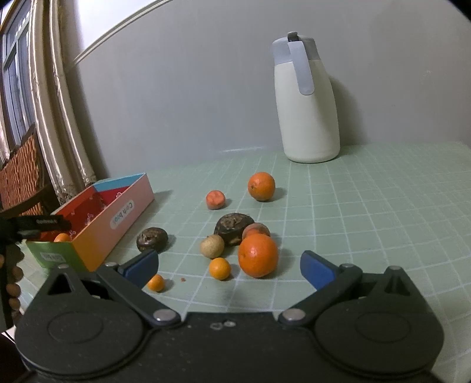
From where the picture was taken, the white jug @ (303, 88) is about 31.9 centimeters away.
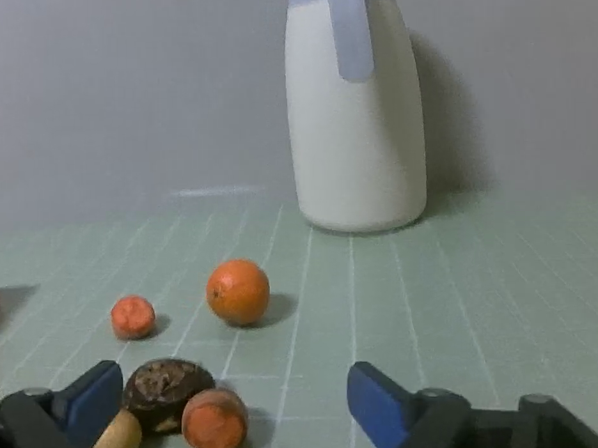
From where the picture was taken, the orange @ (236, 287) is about 29.6 centimeters away.
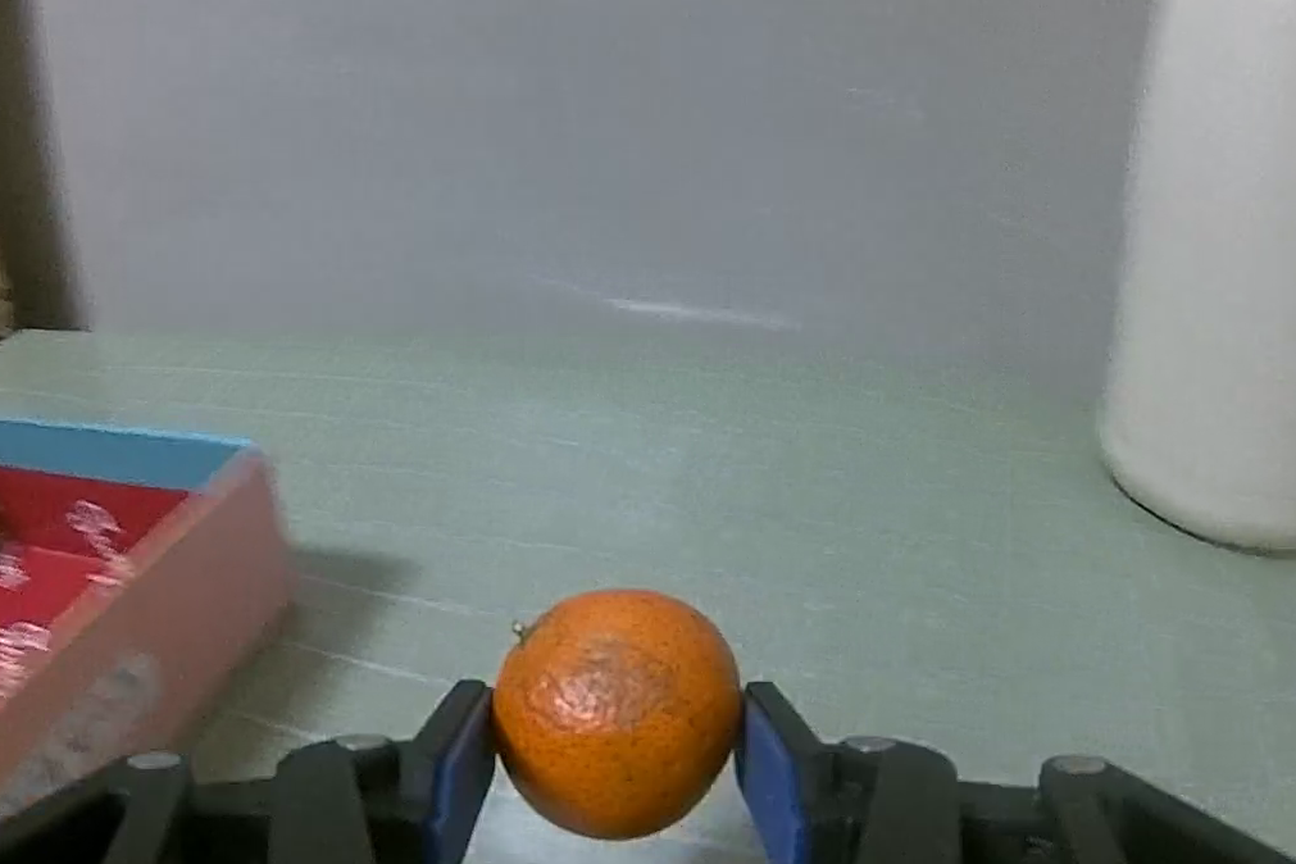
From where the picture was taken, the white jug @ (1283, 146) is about 23.4 centimeters away.
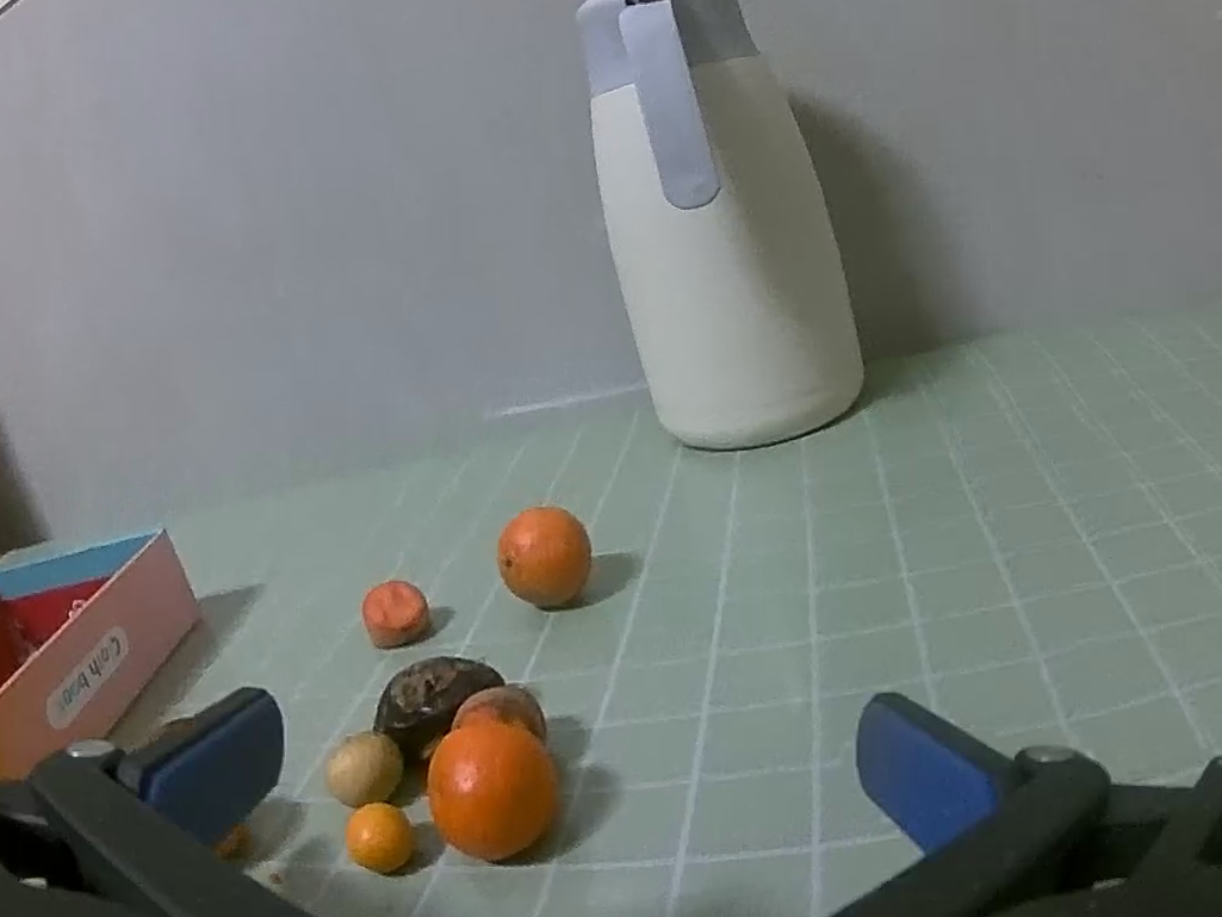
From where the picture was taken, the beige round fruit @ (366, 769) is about 27.6 centimeters away.
